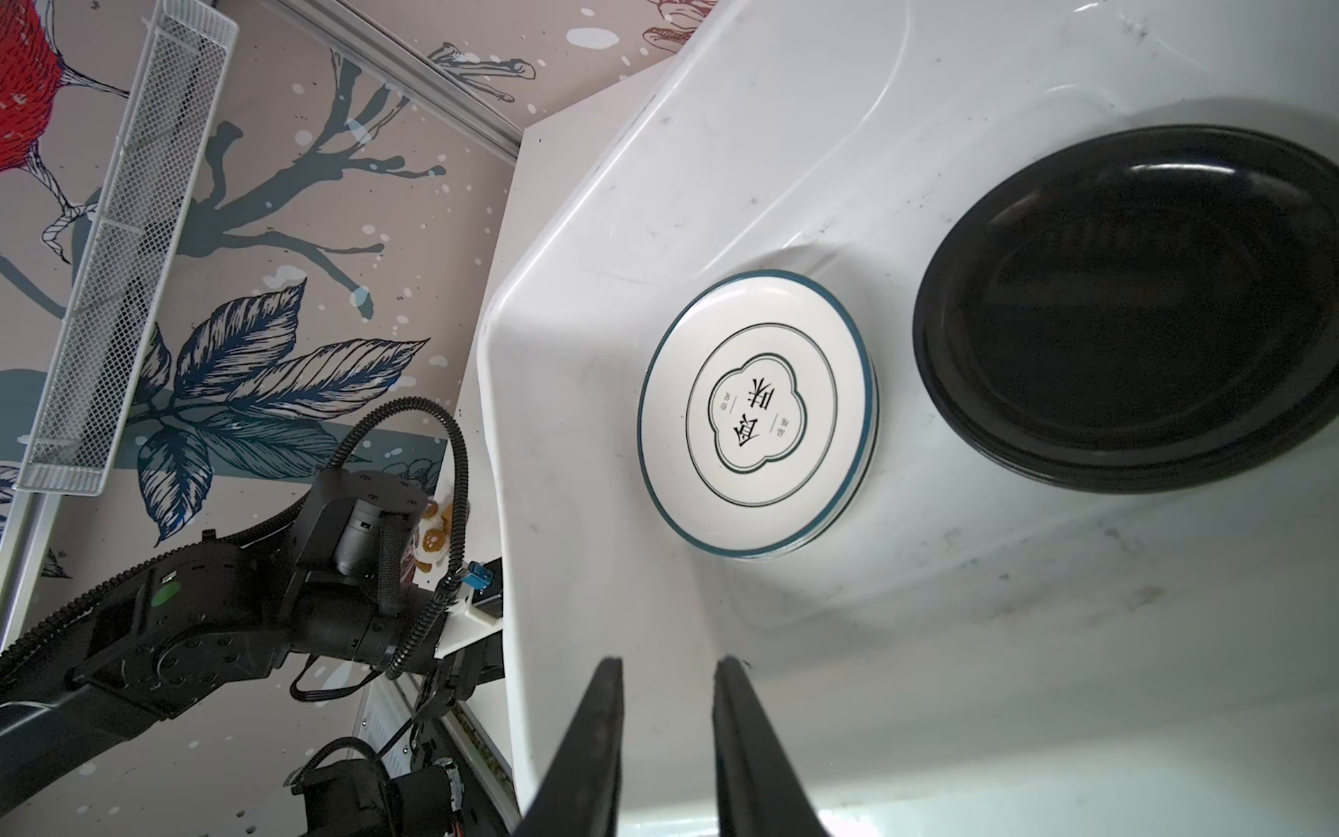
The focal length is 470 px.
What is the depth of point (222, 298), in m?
0.56
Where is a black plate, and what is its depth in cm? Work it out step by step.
Position in the image: (1127, 323)
Endpoints: (1125, 132), (1125, 491)
Size in pixels = 491 - 132 = 359 px
True size ~ 14.9 cm
Distance = focal length * true size / size in pixels = 470 * 14.9 / 359 = 19.5 cm
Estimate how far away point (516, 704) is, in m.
0.24
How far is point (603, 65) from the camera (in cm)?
56.1
